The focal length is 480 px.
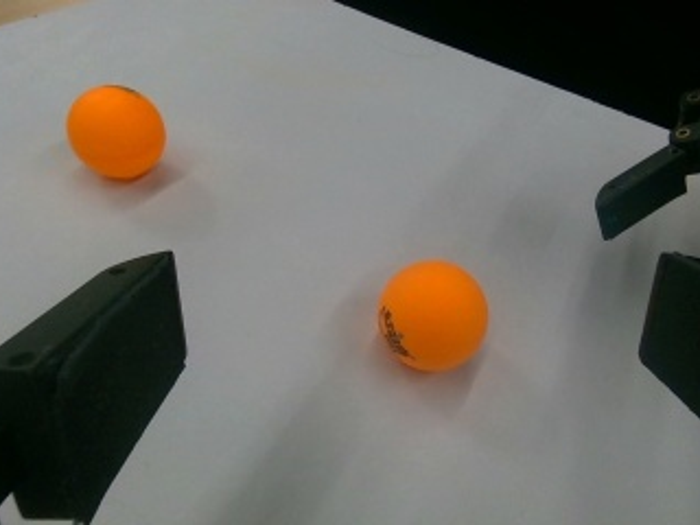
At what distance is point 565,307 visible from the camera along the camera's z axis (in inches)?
8.48

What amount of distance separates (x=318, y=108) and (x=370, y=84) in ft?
0.173

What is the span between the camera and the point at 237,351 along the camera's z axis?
17.5 cm

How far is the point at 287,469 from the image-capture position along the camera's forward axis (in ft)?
0.493

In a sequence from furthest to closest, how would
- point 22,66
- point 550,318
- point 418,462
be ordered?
point 22,66 → point 550,318 → point 418,462

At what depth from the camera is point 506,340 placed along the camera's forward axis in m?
0.198

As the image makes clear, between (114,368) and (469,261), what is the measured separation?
0.588 ft

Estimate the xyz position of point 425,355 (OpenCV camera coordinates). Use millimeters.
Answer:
(26, 32, 161)

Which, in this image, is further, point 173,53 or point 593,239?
point 173,53

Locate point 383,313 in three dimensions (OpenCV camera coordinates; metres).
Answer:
(0.012, 0.018, 0.167)

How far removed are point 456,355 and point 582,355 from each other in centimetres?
7.3

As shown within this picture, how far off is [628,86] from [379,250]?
45.0 centimetres

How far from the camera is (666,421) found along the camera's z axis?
18.3cm

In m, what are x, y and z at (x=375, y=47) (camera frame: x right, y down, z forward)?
(0.020, -0.166, 0.364)

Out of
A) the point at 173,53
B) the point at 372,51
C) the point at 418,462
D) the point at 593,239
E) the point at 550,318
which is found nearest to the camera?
the point at 418,462

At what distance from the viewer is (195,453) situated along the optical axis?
0.149 m

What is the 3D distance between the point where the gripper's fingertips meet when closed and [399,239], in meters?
0.118

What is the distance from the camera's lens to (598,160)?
0.304 meters

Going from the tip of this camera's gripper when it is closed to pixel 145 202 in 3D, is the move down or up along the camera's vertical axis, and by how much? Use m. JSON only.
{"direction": "up", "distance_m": 0.029}

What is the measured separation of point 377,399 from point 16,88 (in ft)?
0.836

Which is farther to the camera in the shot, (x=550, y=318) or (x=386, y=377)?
(x=550, y=318)

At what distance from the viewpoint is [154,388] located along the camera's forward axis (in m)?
0.085

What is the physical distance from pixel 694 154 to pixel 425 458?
15.7 centimetres

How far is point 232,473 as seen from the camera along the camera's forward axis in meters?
0.147

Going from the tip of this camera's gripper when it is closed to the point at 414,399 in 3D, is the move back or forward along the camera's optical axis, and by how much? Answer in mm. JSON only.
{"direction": "forward", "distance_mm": 62}

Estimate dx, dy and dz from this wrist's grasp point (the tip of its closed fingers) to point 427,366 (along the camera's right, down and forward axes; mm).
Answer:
(15, 34, 54)

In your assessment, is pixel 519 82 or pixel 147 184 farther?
pixel 519 82
